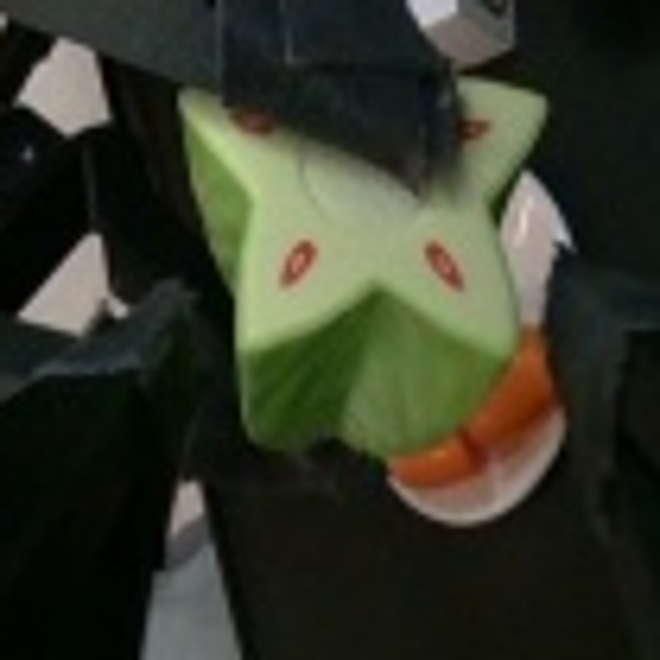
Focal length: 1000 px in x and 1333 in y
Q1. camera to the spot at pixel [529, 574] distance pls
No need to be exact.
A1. The depth is 0.37 meters.

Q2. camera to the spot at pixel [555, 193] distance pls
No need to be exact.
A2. The depth is 0.37 meters.

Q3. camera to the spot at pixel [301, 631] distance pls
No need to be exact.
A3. The depth is 0.45 meters.

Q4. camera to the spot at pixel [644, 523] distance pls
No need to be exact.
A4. The depth is 0.12 meters.

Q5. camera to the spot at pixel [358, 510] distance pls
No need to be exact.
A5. The depth is 0.43 meters.

